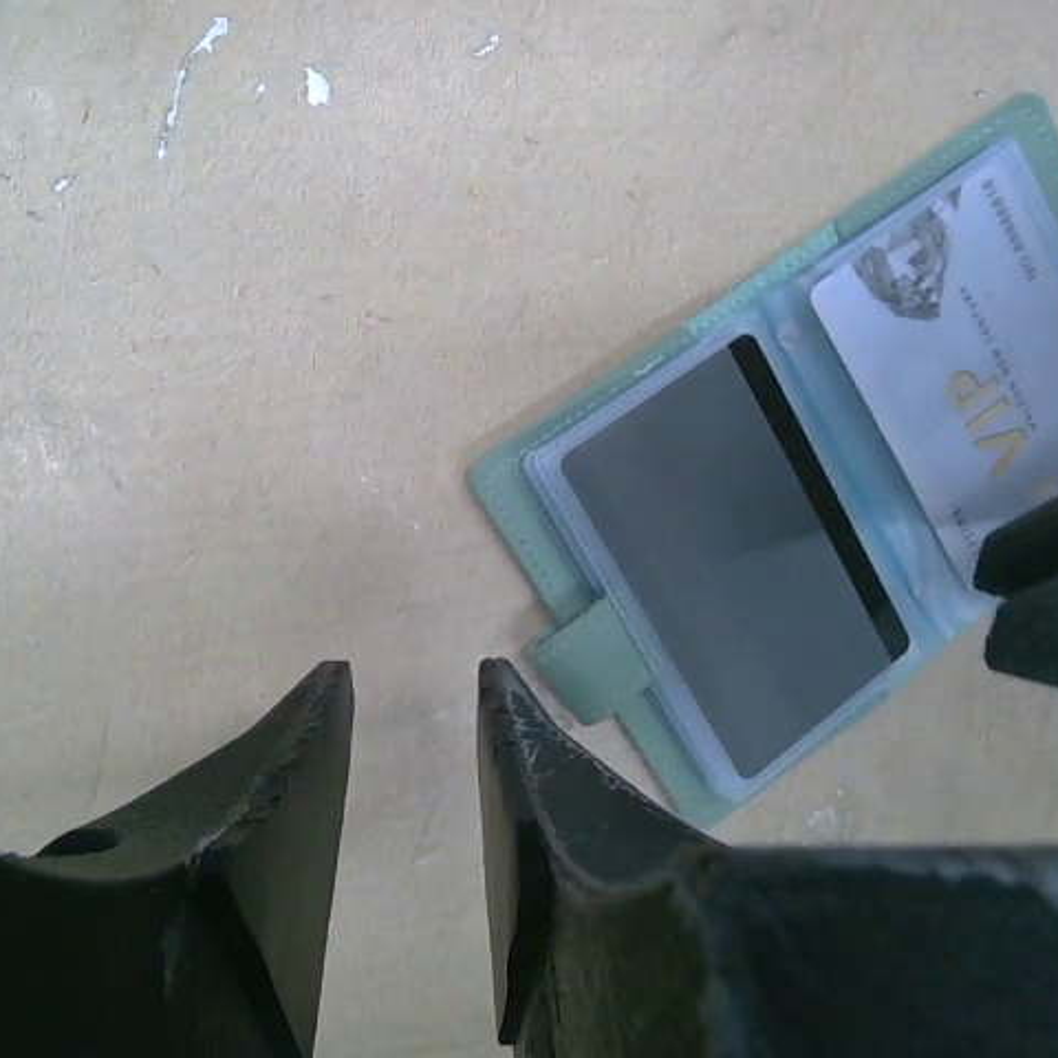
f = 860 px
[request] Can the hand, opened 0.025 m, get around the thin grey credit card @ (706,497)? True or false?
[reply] false
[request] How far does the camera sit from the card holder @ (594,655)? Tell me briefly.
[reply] I'd say 0.187 m.
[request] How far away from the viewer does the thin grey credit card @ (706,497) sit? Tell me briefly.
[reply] It's 0.185 m away.
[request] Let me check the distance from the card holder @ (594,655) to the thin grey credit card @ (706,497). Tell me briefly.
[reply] Somewhere around 0.042 m.
